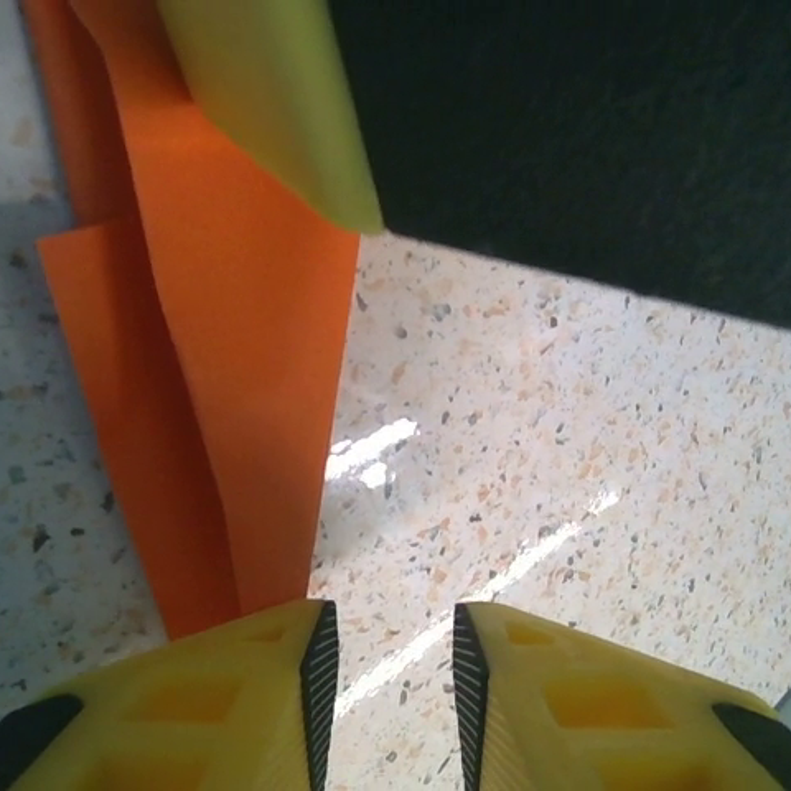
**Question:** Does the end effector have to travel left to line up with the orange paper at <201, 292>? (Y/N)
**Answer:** Y

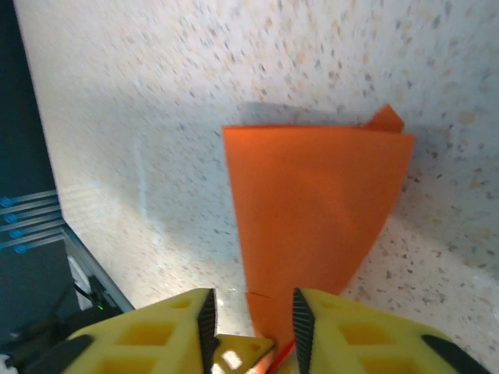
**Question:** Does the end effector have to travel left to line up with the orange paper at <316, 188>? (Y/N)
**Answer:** N

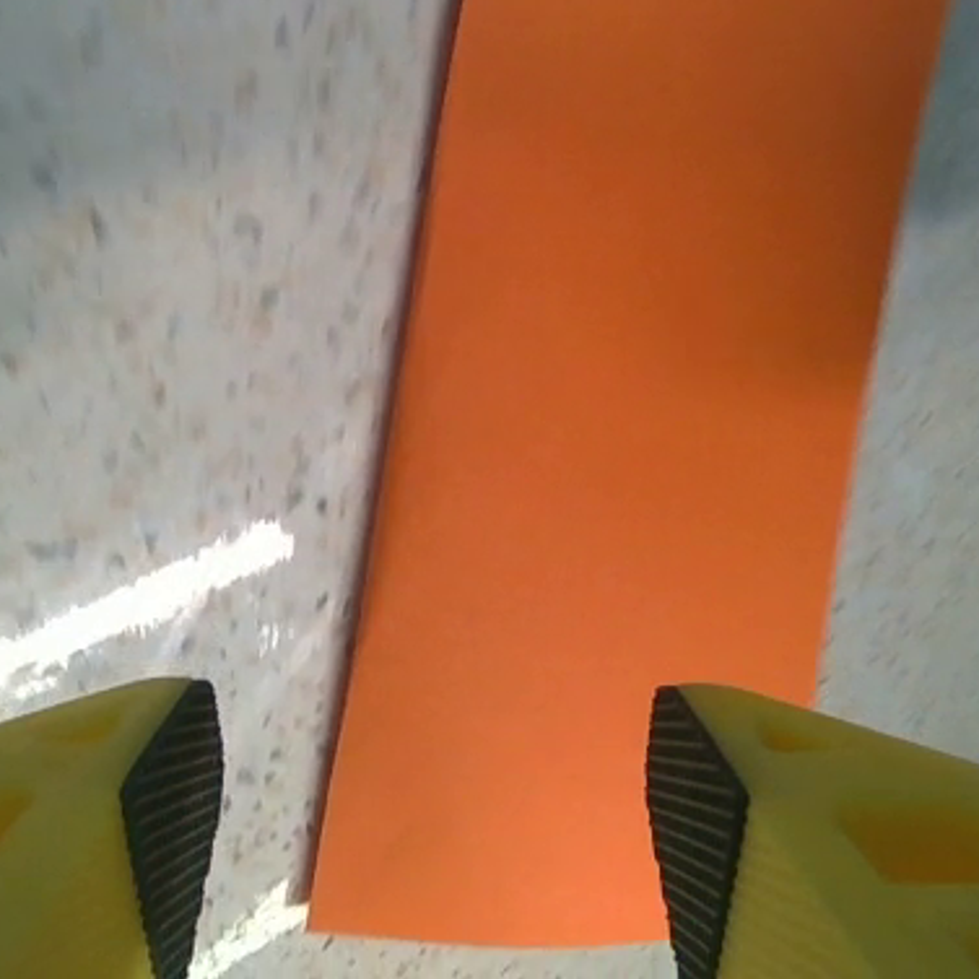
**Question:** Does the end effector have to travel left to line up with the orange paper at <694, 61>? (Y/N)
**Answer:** N

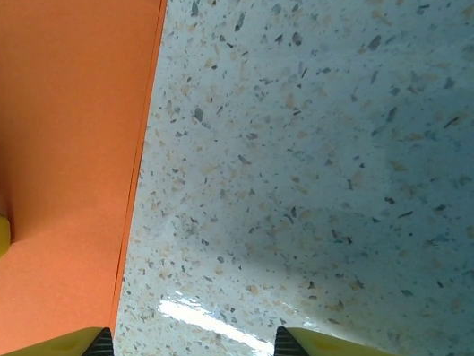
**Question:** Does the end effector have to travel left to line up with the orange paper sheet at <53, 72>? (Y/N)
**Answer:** Y

